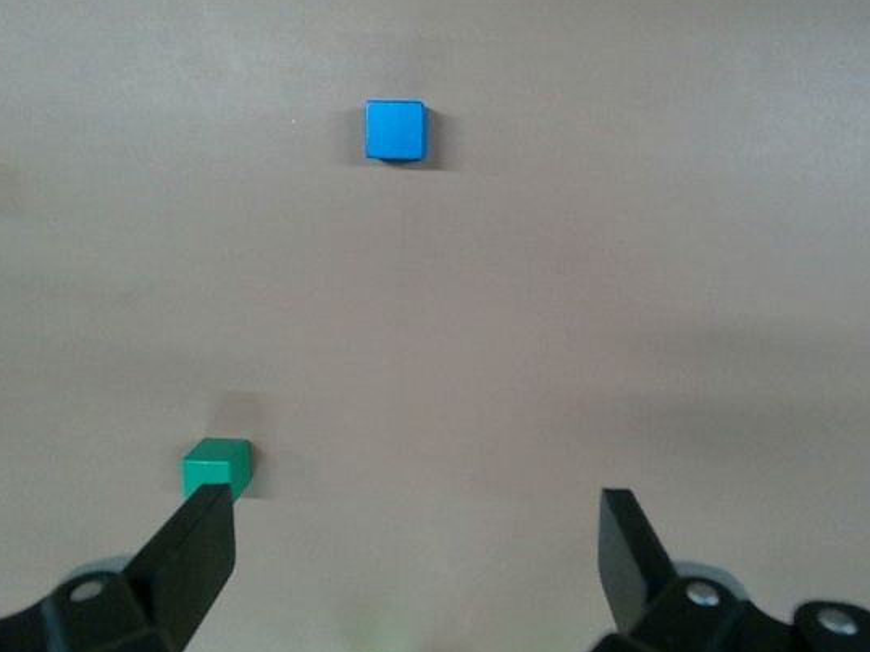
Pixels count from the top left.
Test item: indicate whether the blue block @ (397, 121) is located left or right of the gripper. Hmm, left.
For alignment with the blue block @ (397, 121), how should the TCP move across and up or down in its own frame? Move the gripper 42 mm to the left and 148 mm up.
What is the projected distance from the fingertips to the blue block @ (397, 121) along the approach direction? It's 389 mm.
